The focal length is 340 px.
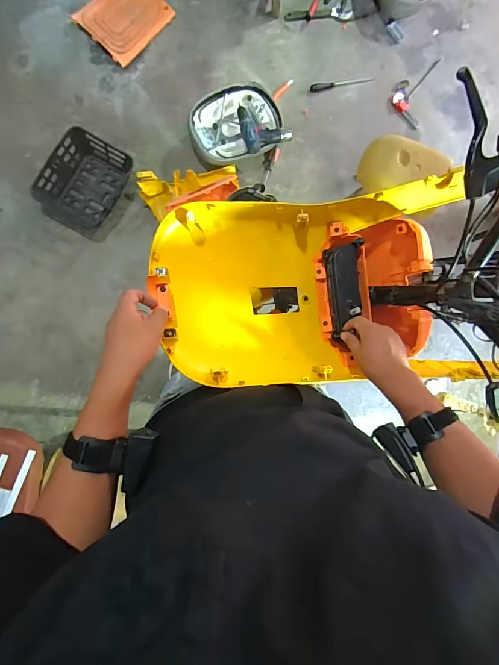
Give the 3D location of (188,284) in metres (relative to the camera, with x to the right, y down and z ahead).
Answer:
(-0.099, -0.078, 0.564)

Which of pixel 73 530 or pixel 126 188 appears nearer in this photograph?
pixel 73 530

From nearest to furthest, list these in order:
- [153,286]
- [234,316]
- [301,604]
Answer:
[301,604] → [153,286] → [234,316]

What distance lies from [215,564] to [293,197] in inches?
56.91

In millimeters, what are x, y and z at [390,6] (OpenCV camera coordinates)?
(613, -1415, 1495)

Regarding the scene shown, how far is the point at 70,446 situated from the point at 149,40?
5.325 ft

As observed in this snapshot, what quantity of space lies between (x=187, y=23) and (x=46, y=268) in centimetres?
110.4

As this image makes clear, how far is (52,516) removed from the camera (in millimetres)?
363

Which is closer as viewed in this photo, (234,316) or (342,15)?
(234,316)

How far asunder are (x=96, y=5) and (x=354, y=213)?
151.9 centimetres

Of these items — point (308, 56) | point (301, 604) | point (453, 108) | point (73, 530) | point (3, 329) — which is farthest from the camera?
point (453, 108)

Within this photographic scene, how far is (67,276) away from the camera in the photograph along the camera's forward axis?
1300 millimetres

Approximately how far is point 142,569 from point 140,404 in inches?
43.96

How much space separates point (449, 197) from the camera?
0.57m

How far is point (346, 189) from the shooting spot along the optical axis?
1.48 meters

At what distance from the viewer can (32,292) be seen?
1.28m

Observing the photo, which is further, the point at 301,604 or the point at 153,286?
the point at 153,286

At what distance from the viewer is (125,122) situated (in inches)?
54.25

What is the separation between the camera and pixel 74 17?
4.397ft

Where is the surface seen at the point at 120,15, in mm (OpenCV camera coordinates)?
(-507, -1251, 1360)

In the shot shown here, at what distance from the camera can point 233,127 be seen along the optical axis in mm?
1343

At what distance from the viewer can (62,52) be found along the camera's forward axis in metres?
1.33

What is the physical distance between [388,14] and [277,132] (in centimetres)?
84.0
